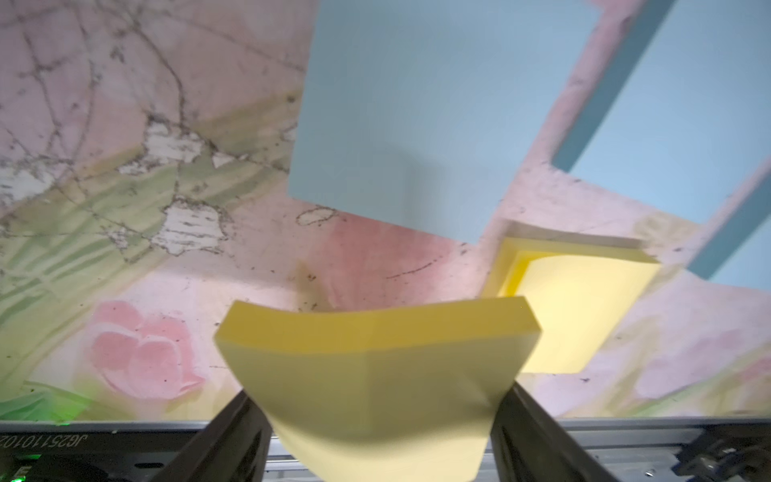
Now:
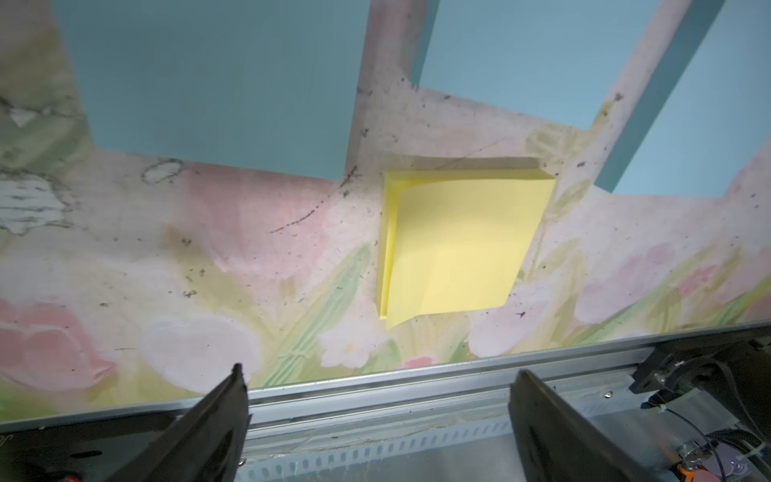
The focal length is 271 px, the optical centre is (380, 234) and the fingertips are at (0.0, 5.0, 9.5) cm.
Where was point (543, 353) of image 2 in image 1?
[594, 421]
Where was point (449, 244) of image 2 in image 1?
[549, 311]
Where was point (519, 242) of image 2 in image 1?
[610, 315]
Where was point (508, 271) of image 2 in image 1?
[592, 341]
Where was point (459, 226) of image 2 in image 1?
[564, 295]
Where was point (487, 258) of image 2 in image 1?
[578, 327]
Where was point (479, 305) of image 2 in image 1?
[557, 369]
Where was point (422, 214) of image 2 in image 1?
[538, 282]
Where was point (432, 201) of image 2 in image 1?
[550, 272]
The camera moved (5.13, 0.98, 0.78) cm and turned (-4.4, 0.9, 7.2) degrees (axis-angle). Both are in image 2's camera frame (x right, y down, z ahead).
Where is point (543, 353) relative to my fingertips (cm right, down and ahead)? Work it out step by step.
Same point in image 1: (594, 421)
Lens distortion: small
Without the rotation = (594, 421) rotated by (4.4, -0.9, -7.2) degrees = (597, 364)
Shift in x = 597 - 543 = 54 px
Pixels from centre = 597 - 380 = 217 px
Depth = (focal length * move right - pixels from centre * move ahead) / shift = (271 * 5.13 - 217 * 0.78) / 54 = (1390.23 - 169.26) / 54 = 1220.97 / 54 = 22.6 cm
Right of the camera ~ 13.7 cm
Down from the camera ~ 9.3 cm
From the fingertips = (right, down, depth) - fingertips = (13.7, 9.3, 22.6) - (0.0, 5.0, 9.5) = (13.7, 4.3, 13.1) cm
Between the fingers? no
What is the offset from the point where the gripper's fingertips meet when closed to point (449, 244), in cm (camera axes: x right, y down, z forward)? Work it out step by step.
Same point in image 1: (549, 311)
Lens distortion: small
Without the rotation = (549, 311) rotated by (4.4, -0.9, -7.2) degrees = (547, 268)
Shift in x = 547 - 449 = 98 px
Pixels from centre = 547 - 380 = 167 px
Depth = (focal length * move right - pixels from centre * move ahead) / shift = (271 * 5.13 - 167 * 0.78) / 98 = (1390.23 - 130.26) / 98 = 1259.97 / 98 = 12.9 cm
Right of the camera = (x - centre x) * depth / focal length = (449 - 380) * 12.9 / 271 = 3.3 cm
Down from the camera = (y - centre y) * depth / focal length = (244 - 234) * 12.9 / 271 = 0.5 cm
From the fingertips = (right, down, depth) - fingertips = (3.3, 0.5, 12.9) - (0.0, 5.0, 9.5) = (3.3, -4.5, 3.4) cm
Between the fingers? no
